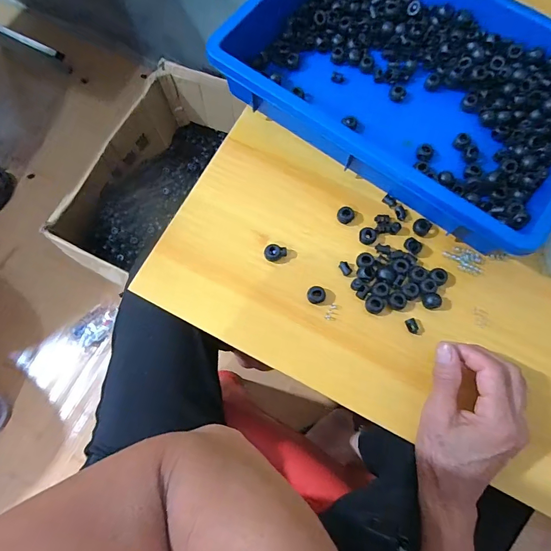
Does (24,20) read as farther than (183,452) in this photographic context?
Yes

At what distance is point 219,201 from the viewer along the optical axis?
1.262 feet

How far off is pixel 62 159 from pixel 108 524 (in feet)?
3.219

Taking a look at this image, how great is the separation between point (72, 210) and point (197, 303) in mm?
474

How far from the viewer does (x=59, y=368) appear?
0.795 metres

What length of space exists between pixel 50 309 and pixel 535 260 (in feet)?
3.036

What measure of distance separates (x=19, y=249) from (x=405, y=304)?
901 millimetres

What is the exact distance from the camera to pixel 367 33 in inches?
16.37

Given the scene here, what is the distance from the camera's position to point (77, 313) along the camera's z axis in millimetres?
869

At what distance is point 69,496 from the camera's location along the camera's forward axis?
0.498ft

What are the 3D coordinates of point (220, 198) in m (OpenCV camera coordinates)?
(-0.056, -0.079, 0.385)

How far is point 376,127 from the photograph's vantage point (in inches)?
15.99

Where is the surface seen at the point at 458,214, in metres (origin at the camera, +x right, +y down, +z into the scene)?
(0.161, -0.053, 0.330)

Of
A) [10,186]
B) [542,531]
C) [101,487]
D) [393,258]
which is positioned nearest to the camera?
[101,487]

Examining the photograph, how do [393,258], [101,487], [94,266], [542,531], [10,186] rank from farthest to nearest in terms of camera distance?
[10,186] > [542,531] > [94,266] > [393,258] > [101,487]

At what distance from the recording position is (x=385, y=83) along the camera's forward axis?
41.3 centimetres

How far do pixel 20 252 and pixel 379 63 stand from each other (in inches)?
34.31

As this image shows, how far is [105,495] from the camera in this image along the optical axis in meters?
0.155

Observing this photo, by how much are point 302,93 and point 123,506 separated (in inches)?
15.78

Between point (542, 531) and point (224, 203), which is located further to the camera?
point (542, 531)

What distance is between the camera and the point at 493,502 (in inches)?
14.15

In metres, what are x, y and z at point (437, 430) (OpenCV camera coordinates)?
(0.123, 0.118, 0.285)

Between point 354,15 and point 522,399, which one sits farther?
point 354,15
